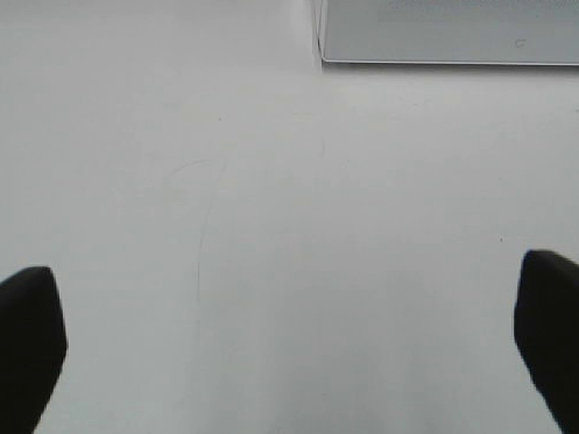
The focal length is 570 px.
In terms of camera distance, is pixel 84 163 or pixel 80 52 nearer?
pixel 84 163

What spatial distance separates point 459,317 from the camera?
37.4 centimetres

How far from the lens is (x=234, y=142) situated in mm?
456

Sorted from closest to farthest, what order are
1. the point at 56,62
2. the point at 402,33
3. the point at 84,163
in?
the point at 84,163 → the point at 402,33 → the point at 56,62

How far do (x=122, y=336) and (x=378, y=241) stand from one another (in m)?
0.179

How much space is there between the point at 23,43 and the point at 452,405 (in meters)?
0.466

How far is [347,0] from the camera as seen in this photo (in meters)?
0.445

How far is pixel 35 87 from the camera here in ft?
1.603

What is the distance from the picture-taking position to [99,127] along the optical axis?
0.464 m

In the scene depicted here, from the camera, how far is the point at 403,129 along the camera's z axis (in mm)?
466

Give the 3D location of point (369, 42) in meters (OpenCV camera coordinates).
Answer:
(0.068, -0.148, 0.479)

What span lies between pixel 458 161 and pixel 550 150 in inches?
2.97

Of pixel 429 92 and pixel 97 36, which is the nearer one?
pixel 429 92

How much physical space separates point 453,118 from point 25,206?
34.0cm

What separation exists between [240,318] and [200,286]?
3.5 cm

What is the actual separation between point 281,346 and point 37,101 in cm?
29.5

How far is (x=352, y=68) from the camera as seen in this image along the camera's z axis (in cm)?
51.0

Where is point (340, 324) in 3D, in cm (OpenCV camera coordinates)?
(3.2, 6.7, 37.0)

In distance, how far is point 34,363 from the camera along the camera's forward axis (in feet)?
0.365

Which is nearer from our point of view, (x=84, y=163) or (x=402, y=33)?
(x=84, y=163)

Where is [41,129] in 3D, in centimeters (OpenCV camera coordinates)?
(-19.9, -7.0, 46.1)

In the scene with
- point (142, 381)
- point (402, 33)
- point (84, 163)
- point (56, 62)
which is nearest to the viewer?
point (142, 381)

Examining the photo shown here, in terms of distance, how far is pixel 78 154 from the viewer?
446 millimetres
